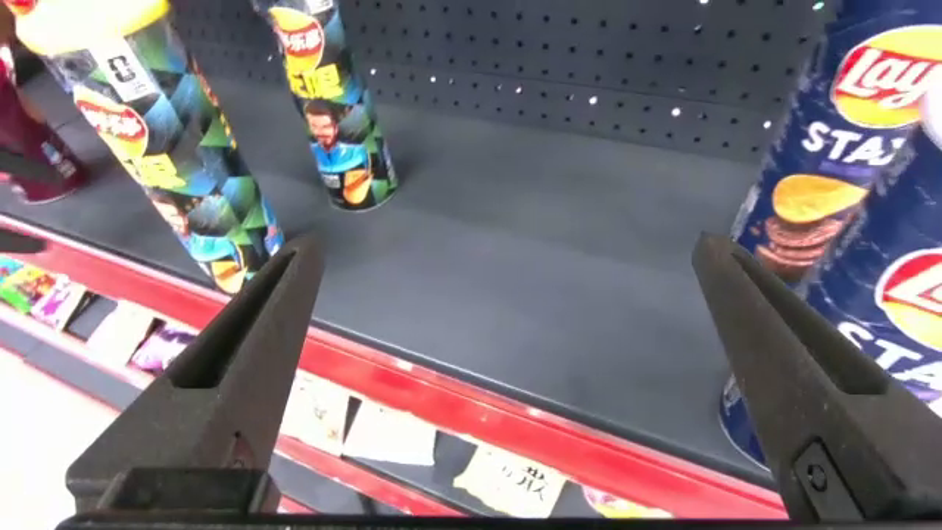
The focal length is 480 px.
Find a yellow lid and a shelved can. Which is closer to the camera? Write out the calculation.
Yellow lid: pixel (66, 24), depth: about 21.3 cm
Shelved can: pixel (326, 81), depth: about 33.9 cm
Comparison: 21.3 < 33.9
Answer: yellow lid
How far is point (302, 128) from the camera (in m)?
0.546
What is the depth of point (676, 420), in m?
0.283
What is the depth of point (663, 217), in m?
0.401
